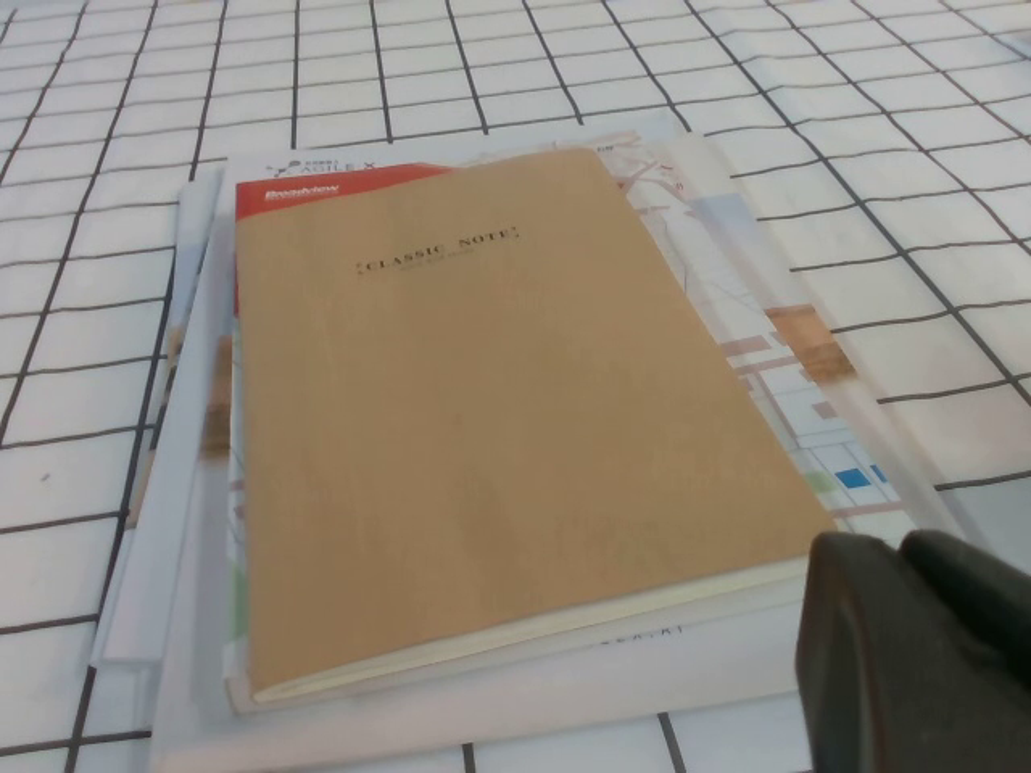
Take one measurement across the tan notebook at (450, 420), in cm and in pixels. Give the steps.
Real size ≈ 13.9 cm
Opposite edges: (247, 463), (727, 364)
Size in the image = √((727 - 247)² + (463 - 364)²) = 490 px
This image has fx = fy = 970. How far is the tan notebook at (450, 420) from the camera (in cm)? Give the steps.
Depth = focal length · real size / size in the image = 970 · 13.9 / 490 = 27.5 cm
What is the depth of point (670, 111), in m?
0.490
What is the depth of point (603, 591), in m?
0.226
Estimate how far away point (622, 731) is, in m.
0.234
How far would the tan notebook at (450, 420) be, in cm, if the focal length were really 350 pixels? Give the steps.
Depth = focal length · real size / size in the image = 350 · 13.9 / 490 = 9.9 cm
